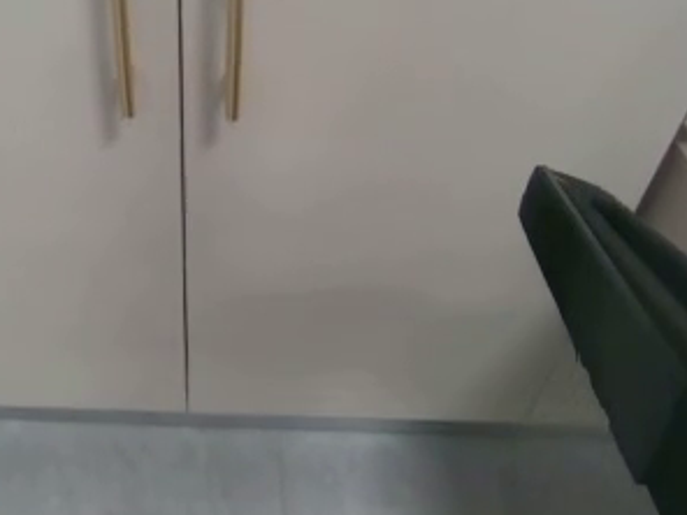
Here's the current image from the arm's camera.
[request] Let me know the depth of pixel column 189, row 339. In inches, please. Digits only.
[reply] 29.4
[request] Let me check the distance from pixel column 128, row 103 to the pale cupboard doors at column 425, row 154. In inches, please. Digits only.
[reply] 9.0
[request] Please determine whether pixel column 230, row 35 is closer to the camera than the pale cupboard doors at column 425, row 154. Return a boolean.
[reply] true
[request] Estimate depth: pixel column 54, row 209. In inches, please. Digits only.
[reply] 23.5
